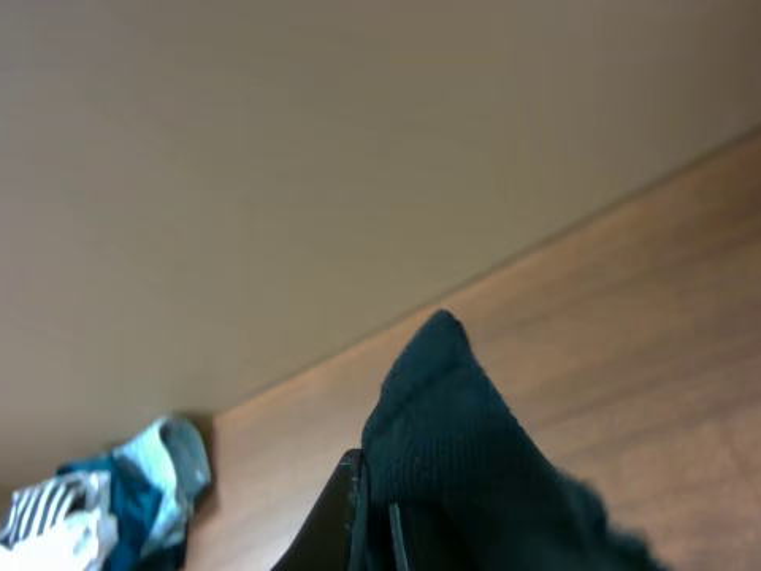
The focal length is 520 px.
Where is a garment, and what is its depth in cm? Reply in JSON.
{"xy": [67, 494], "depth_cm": 74.1}
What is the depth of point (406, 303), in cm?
72.9
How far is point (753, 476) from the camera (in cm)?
43.9
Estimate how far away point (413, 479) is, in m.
0.080
